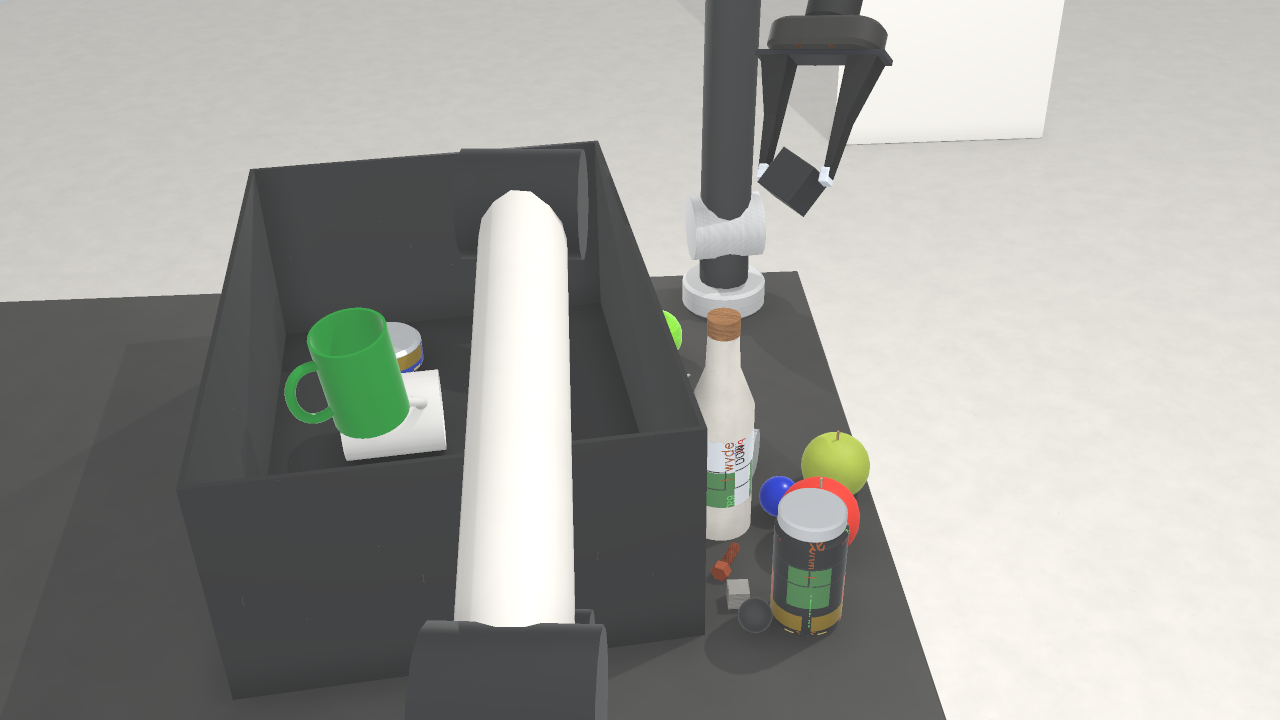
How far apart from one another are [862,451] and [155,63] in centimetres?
396.7

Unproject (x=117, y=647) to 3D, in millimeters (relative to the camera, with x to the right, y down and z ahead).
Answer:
(-456, 251, 1089)

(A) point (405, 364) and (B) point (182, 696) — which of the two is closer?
(B) point (182, 696)

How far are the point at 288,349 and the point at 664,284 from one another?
18.90 inches

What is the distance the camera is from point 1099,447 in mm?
2427

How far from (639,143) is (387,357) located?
2.701m

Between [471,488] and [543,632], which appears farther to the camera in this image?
[471,488]

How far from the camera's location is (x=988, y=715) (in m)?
1.865

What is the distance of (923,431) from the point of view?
2482 mm

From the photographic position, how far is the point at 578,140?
12.454 feet

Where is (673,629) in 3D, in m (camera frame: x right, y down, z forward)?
(0.029, 0.233, 1.079)

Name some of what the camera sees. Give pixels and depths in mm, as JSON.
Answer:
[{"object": "cube", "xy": [792, 181], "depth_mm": 1144}, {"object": "block", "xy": [737, 592], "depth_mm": 1106}]

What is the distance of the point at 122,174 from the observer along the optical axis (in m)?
3.637

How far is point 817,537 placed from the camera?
1023 millimetres

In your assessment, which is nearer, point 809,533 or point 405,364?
point 809,533

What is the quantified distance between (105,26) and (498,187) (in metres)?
4.752

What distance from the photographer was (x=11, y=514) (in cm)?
124.8

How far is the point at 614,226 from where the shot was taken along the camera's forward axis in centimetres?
136.8
